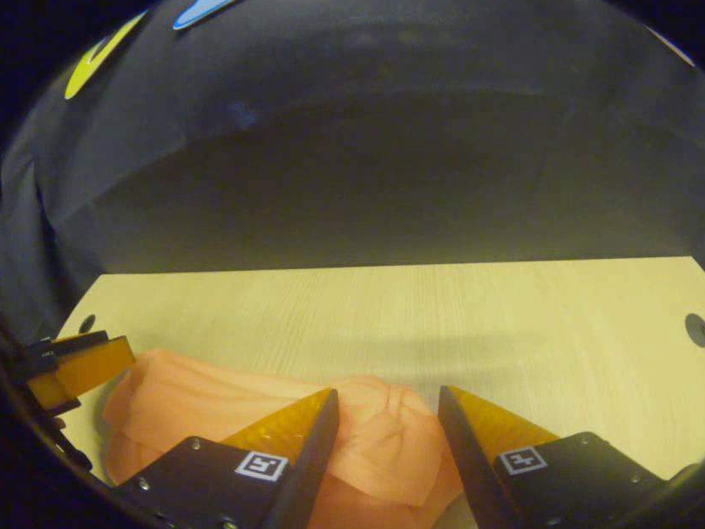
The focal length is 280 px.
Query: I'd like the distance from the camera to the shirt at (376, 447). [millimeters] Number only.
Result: 131
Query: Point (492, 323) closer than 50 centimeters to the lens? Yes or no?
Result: yes
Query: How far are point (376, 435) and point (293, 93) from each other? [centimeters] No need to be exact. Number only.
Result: 28
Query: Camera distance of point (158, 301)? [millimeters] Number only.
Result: 355
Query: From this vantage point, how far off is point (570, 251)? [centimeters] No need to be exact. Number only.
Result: 25
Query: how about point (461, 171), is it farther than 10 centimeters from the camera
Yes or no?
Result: yes
